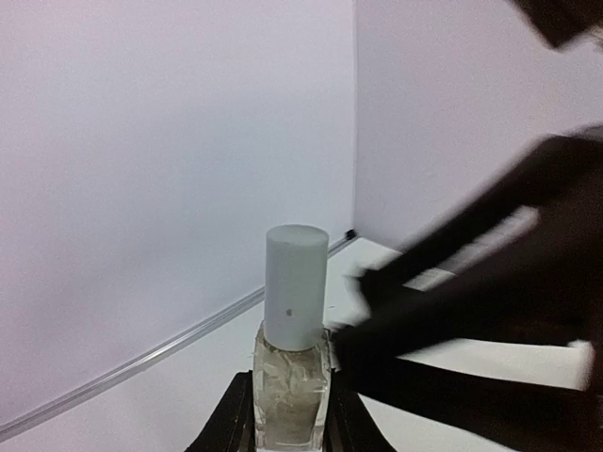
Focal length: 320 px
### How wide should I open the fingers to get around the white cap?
0.6 inches

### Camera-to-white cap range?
3.1 inches

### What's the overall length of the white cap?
1.4 inches

